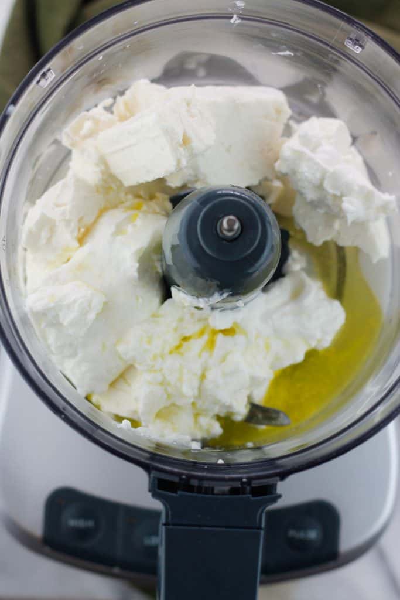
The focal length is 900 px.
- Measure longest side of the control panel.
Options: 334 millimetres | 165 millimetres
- 165 millimetres
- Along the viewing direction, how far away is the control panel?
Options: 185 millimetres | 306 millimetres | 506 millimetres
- 506 millimetres
